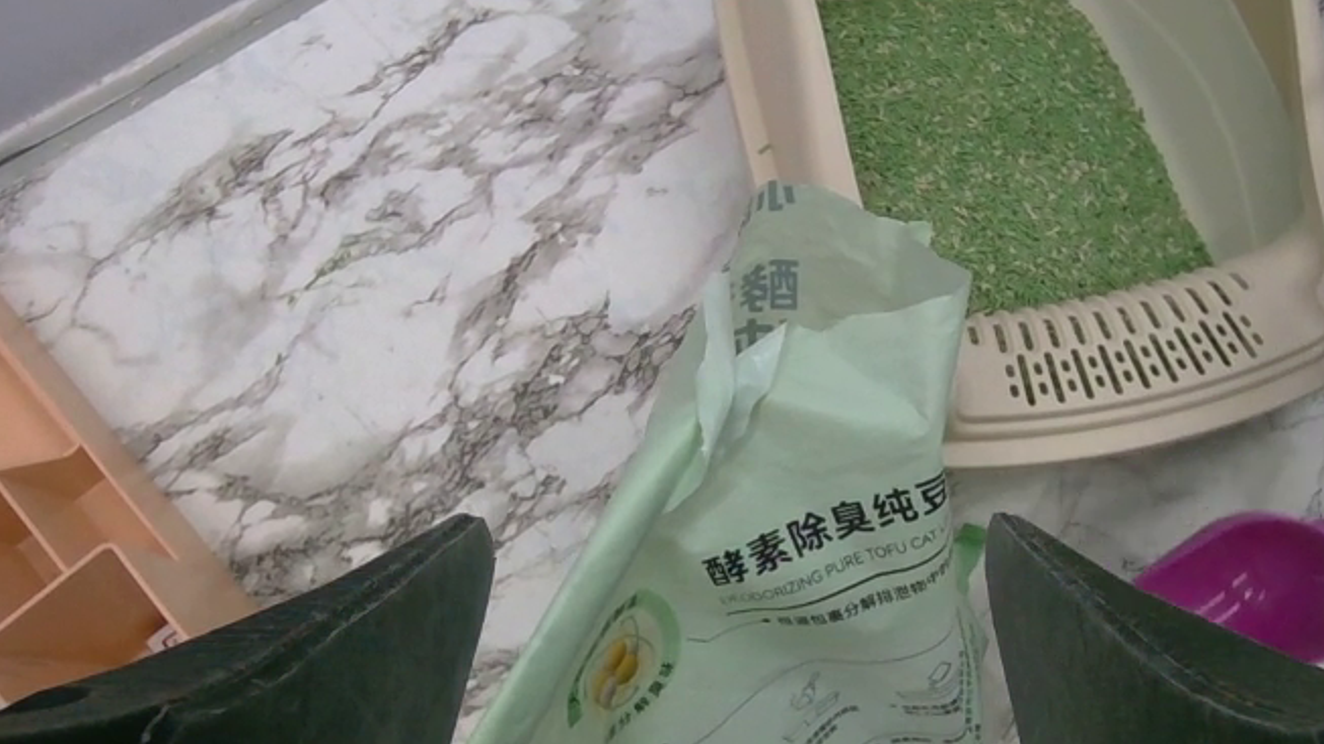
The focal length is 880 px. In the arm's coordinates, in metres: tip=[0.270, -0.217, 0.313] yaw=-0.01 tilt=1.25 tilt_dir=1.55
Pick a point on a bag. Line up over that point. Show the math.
Bag: pixel (724, 740)
Where the gripper would land: (738, 641)
Error right in the picture ≈ -0.005 m
Error up in the picture ≈ -0.028 m
Picture right, in the arm's axes = (cos(yaw), sin(yaw)) = (cos(-0.01), sin(-0.01)) = (1.000, -0.010)
Picture up, in the arm's axes = (-sin(yaw), cos(yaw)) = (0.010, 1.000)
Move = error right · picture right + error up · picture up = -0.005 · (1.000, -0.010) + (-0.028) · (0.010, 1.000) = (-0.005, -0.028) m
New position = tip + move = (0.270, -0.217) + (-0.005, -0.028) = (0.265, -0.245) m
Length of the move = √((-0.005)² + (-0.028)²) = 0.028 m
Lined up before the move (within 0.02 m)? 0.028 ≥ 0.02, so no
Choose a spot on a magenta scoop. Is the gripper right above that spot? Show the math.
Magenta scoop: pixel (1274, 574)
Where the gripper would land: (738, 641)
Error right in the picture ≈ 0.191 m
Error up in the picture ≈ 0.026 m
Picture right, in the arm's axes = (cos(yaw), sin(yaw)) = (cos(-0.01), sin(-0.01)) = (1.000, -0.010)
Picture up, in the arm's axes = (-sin(yaw), cos(yaw)) = (0.010, 1.000)
Move = error right · picture right + error up · picture up = 0.191 · (1.000, -0.010) + 0.026 · (0.010, 1.000) = (0.191, 0.024) m
New position = tip + move = (0.270, -0.217) + (0.191, 0.024) = (0.461, -0.193) m
Length of the move = √(0.191² + 0.024²) = 0.193 m
Lined up (within 0.02 m)? 0.193 ≥ 0.02, so no
